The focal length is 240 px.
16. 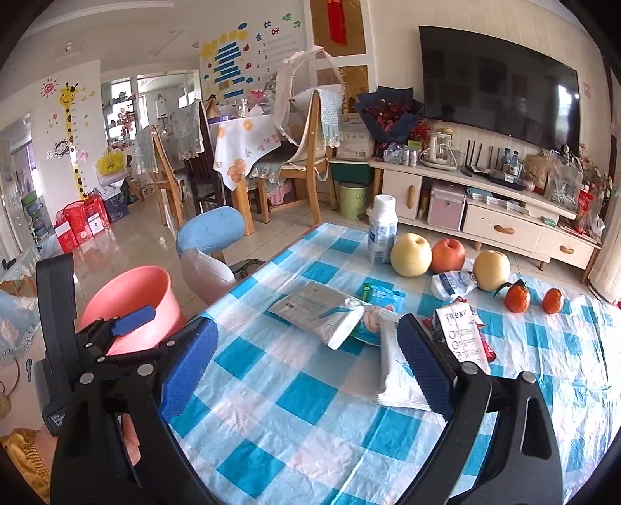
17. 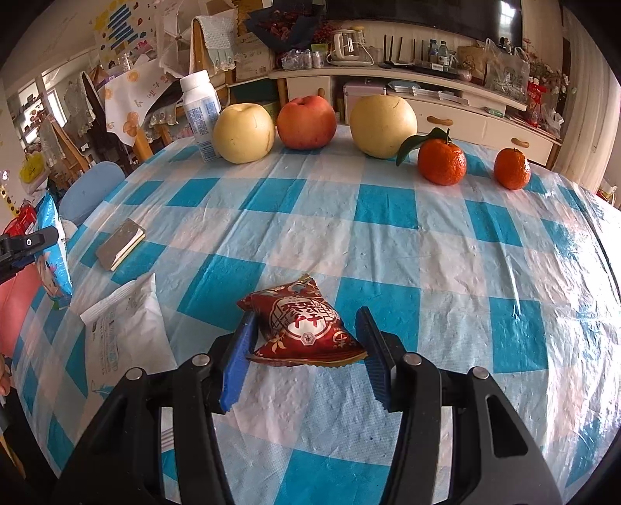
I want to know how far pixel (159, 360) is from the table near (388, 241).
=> Around 0.18 m, point to point.
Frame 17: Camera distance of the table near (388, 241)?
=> It's about 0.18 m away.
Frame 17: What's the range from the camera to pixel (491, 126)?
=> Depth: 0.85 m.
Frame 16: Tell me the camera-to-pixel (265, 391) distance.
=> I'd estimate 0.26 m.
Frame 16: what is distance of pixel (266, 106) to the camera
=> 1.32 m or so.
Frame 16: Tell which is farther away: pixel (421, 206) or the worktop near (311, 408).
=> It's pixel (421, 206).
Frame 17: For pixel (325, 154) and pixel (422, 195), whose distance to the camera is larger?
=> Pixel (325, 154) is deeper.
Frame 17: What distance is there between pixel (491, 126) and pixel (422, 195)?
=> They're about 1.26 m apart.
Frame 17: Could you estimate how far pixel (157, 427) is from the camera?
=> I'd say 0.05 m.
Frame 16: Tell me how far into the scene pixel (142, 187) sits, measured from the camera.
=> Roughly 2.81 m from the viewpoint.
